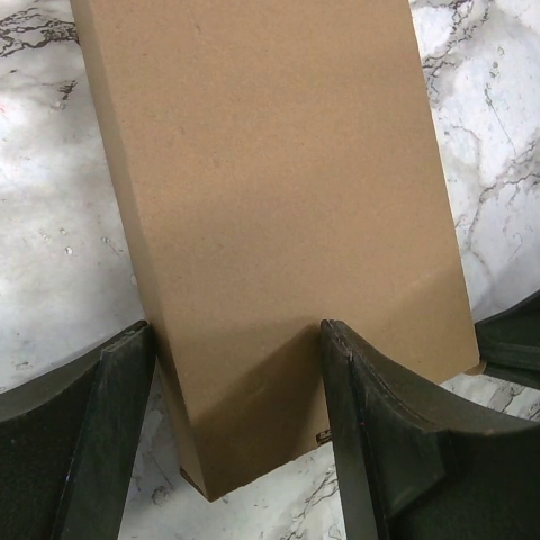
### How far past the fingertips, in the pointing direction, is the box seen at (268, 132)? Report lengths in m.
Around 0.048 meters forward.

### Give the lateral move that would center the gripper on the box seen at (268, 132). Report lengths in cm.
For the box seen at (268, 132): 1.1 centimeters right.

